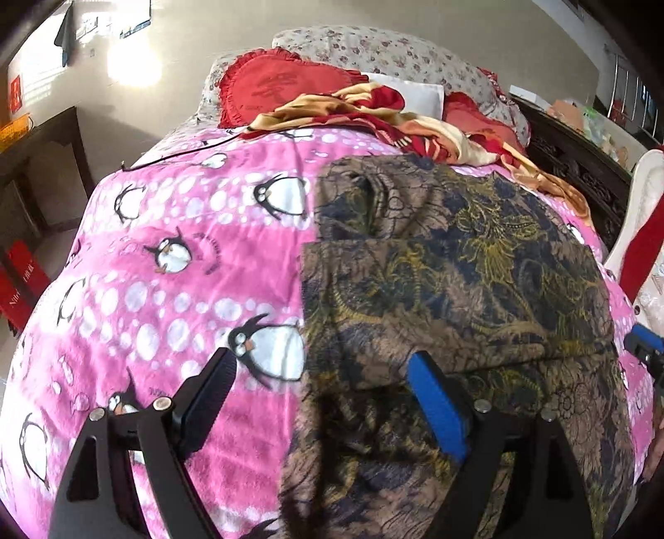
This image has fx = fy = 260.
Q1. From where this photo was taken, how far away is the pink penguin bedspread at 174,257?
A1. About 181 mm from the camera.

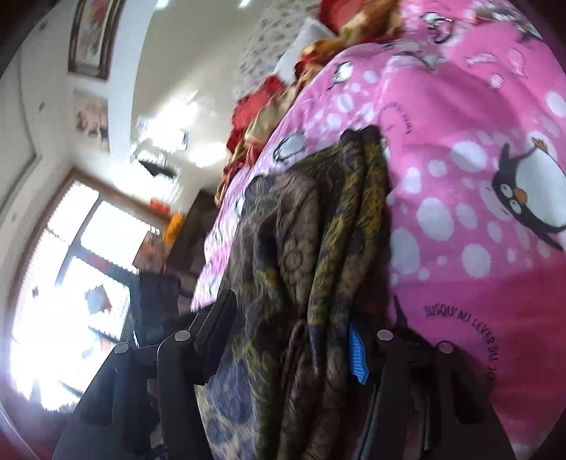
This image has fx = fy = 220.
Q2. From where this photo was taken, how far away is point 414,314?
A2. About 78 mm from the camera.

